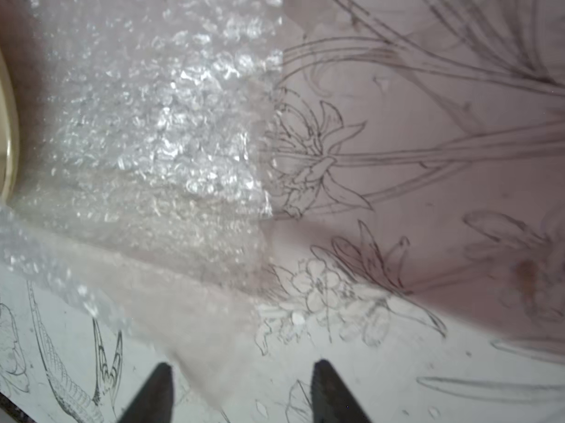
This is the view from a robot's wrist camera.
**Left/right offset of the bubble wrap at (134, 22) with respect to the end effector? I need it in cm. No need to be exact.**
Around 5 centimeters left.

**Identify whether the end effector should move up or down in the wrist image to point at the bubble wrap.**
Up, as the camera sees it.

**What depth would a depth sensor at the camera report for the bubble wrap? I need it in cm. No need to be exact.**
Approximately 13 centimeters.

